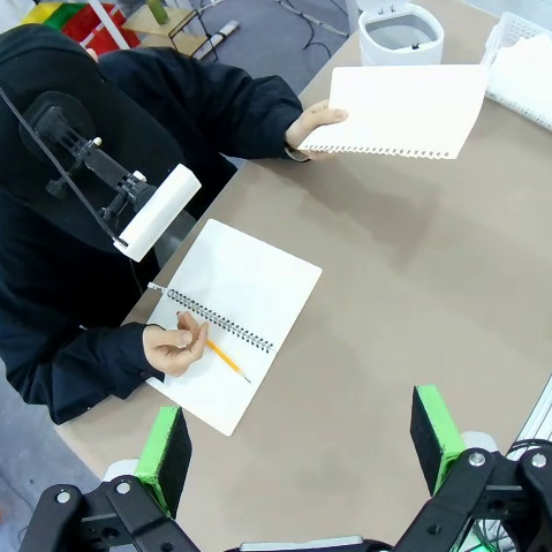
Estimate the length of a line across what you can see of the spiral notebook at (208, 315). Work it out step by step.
Actual size ≈ 22.0 cm
Opposite edges: (151, 284), (276, 353)
Size in pixels = √((276 − 151)² + (353 − 284)²) = 143 px
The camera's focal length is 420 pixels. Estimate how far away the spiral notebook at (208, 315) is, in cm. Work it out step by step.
Distance from the camera = focal length × actual size / size in pixels = 420 × 22.0 / 143 = 64.6 cm
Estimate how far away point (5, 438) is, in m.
1.486
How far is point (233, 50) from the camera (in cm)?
176.8
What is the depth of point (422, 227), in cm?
64.9
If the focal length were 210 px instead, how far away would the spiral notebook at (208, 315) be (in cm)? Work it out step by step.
Distance from the camera = focal length × actual size / size in pixels = 210 × 22.0 / 143 = 32.3 cm
